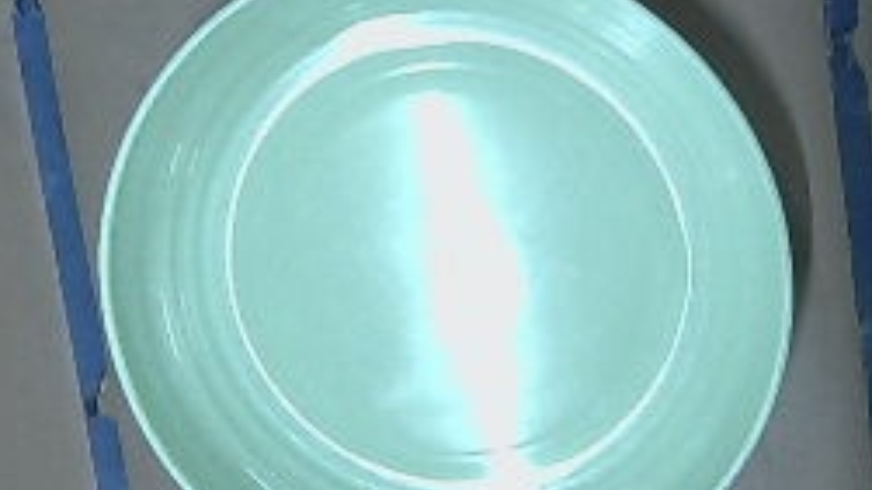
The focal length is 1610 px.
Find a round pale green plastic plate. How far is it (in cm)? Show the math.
Position in the image: (446, 241)
Edge pixels: (102, 276), (790, 276)
Apparent span = 790 - 102 = 688 px
Real span ≈ 20.4 cm
Distance from the camera = focal length * real span / apparent span = 1610 * 20.4 / 688 = 47.7 cm
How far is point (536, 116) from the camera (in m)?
0.469
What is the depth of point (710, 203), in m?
0.465
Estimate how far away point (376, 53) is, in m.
0.471
